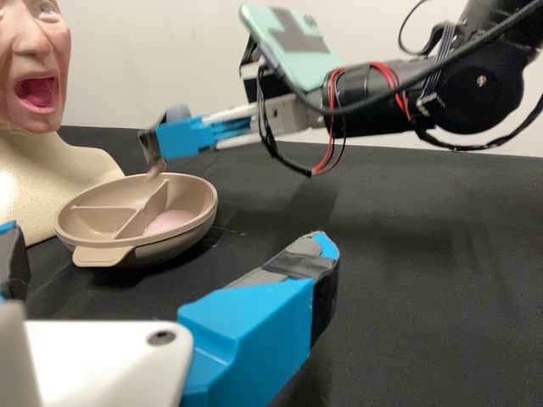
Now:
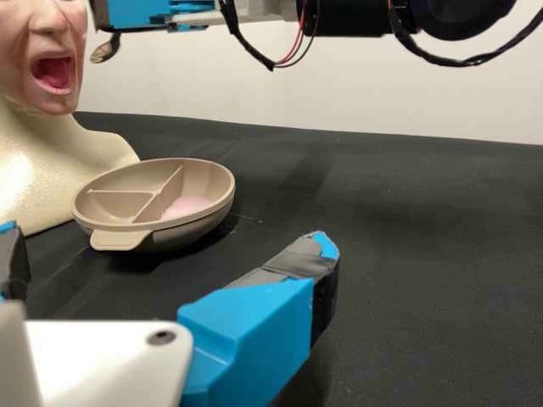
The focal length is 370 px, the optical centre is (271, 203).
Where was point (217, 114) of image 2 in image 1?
hidden
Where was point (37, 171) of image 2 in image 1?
[21, 188]
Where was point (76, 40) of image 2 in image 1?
[60, 60]
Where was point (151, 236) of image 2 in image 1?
[133, 251]
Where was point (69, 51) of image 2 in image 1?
[52, 71]
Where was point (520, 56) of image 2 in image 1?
hidden
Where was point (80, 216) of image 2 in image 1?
[62, 233]
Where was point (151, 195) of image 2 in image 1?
[134, 210]
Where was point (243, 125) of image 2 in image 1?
hidden
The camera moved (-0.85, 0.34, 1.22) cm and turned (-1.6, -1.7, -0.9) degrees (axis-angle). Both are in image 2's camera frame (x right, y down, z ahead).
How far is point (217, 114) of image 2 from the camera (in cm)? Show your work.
Match in image 1: hidden, so can't triangulate
Estimated depth ≈ 78.2 cm
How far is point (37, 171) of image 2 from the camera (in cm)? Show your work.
Match in image 1: (21, 188)
Lens distortion: small
Without the rotation = (21, 188) rotated by (1.6, 1.7, 0.9) degrees = (37, 174)
Parallax in y = 174 − 171 = 3 px, too small to triangulate
Estimated depth ≈ 45.2 cm
